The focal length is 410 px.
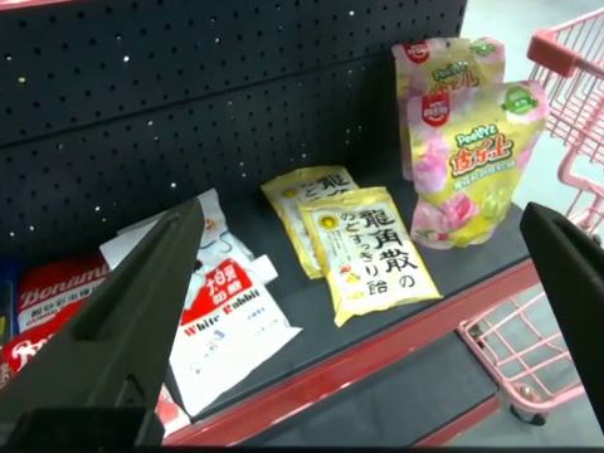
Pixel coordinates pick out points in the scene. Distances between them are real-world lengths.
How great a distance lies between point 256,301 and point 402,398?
488 millimetres

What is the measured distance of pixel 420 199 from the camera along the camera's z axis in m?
0.505

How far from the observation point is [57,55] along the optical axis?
42.1 cm

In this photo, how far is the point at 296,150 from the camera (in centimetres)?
61.2

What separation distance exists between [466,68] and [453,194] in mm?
203

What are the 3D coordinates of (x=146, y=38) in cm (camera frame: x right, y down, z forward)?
(-16.0, -19.5, 44.2)

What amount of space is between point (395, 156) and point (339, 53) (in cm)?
19.4

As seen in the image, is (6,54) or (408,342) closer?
(6,54)

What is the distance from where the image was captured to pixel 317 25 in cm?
50.8

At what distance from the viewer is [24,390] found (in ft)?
0.234

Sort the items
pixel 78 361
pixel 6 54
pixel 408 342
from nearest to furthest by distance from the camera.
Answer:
pixel 78 361
pixel 6 54
pixel 408 342

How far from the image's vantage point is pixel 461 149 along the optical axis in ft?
1.503

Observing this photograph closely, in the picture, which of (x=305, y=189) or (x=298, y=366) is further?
(x=305, y=189)

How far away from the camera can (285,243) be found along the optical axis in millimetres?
552

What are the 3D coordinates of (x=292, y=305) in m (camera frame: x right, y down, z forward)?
(-0.010, 0.094, 0.488)

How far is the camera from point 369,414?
776mm

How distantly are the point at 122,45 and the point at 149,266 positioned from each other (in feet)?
1.362

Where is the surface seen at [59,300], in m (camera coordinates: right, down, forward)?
(-0.273, 0.084, 0.485)

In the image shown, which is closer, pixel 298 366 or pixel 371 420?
pixel 298 366

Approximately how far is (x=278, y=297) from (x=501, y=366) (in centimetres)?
61.9

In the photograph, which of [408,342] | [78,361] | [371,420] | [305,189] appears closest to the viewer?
[78,361]

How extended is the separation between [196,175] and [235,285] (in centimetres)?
18.4

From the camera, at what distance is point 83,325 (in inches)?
3.35
